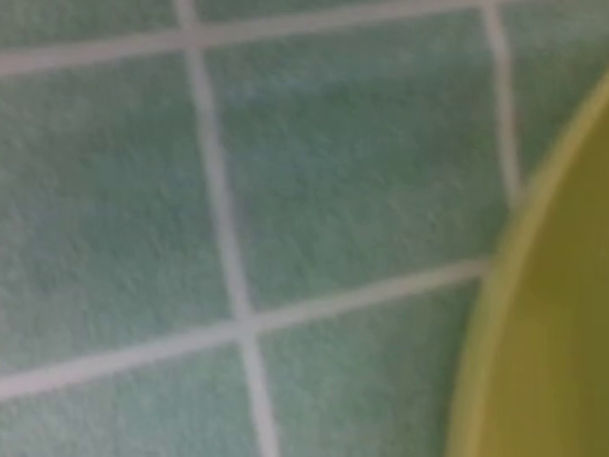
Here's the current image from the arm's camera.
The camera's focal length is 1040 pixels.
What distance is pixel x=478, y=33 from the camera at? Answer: 185 millimeters
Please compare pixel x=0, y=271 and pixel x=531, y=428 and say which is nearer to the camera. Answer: pixel x=0, y=271
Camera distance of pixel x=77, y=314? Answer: 158 millimeters
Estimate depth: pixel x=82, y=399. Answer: 158 millimeters
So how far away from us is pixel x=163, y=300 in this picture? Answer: 164 millimeters
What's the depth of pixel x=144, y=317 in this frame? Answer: 163 millimeters
